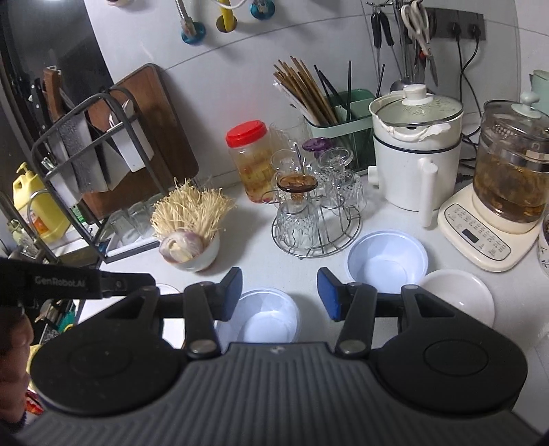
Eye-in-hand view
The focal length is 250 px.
Comparing how far the point at (253,62) and the point at (482,196) are from the camera, the farther is the point at (253,62).
Of the point at (91,115) and the point at (88,207), the one nearer the lens is the point at (91,115).
As far as I can tell, the point at (68,272) is 10.4 centimeters from the camera.
